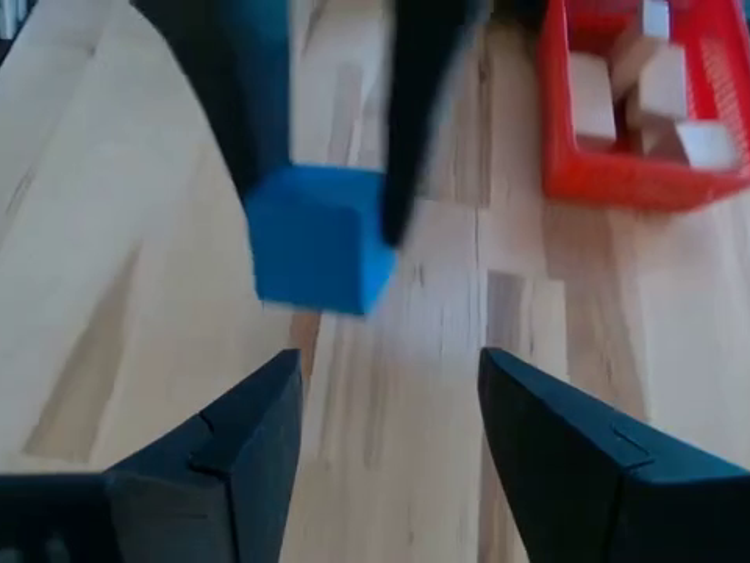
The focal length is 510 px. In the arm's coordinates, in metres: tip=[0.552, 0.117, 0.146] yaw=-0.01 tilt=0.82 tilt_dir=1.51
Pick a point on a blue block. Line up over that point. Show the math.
Blue block: pixel (324, 258)
Where the gripper would land: (356, 458)
Error right in the image ≈ -0.016 m
Error up in the image ≈ 0.028 m
Image right, in the arm's axes = (cos(yaw), sin(yaw)) = (cos(-0.01), sin(-0.01)) = (1.000, -0.010)
Image up, in the arm's axes = (-sin(yaw), cos(yaw)) = (0.010, 1.000)
Move = error right × image right + error up × image up = -0.016 × (1.000, -0.010) + 0.028 × (0.010, 1.000) = (-0.016, 0.028) m
Target = tip + move = (0.552, 0.117) + (-0.016, 0.028) = (0.536, 0.145) m
Length of the move = √((-0.016)² + 0.028²) = 0.032 m
Lined up before moving (within 0.02 m)? 0.032 ≥ 0.02, so no
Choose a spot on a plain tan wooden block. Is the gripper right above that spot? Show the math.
Plain tan wooden block: pixel (642, 38)
Where the gripper would land: (356, 458)
Error right in the image ≈ 0.165 m
Error up in the image ≈ 0.226 m
Image right, in the arm's axes = (cos(yaw), sin(yaw)) = (cos(-0.01), sin(-0.01)) = (1.000, -0.010)
Image up, in the arm's axes = (-sin(yaw), cos(yaw)) = (0.010, 1.000)
Move = error right × image right + error up × image up = 0.165 × (1.000, -0.010) + 0.226 × (0.010, 1.000) = (0.167, 0.224) m
Target = tip + move = (0.552, 0.117) + (0.167, 0.224) = (0.719, 0.341) m
Length of the move = √(0.167² + 0.224²) = 0.279 m
Lined up (within 0.02 m)? 0.279 ≥ 0.02, so no
